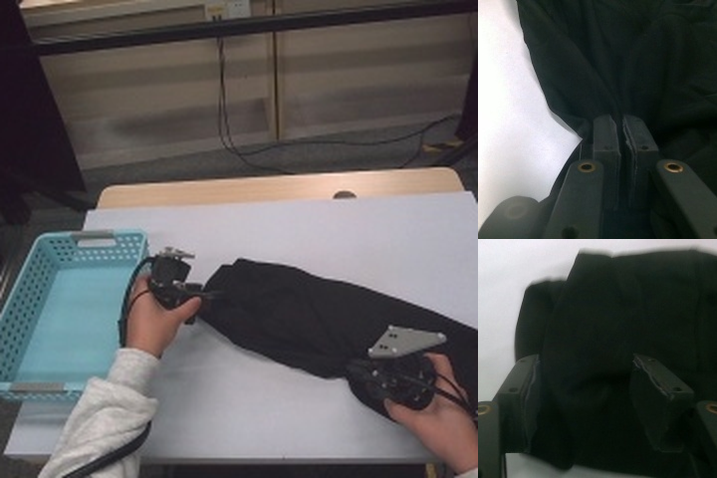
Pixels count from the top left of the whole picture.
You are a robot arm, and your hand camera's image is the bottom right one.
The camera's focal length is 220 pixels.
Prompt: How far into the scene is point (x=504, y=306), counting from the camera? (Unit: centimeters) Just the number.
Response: 14.0

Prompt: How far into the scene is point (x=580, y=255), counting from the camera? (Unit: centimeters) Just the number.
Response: 17.3

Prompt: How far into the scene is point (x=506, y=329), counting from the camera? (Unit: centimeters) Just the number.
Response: 13.4

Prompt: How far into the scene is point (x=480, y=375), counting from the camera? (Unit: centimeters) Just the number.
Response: 11.8

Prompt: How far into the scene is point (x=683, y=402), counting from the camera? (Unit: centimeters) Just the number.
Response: 7.2

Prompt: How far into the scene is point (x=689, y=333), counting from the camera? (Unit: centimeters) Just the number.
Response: 17.6

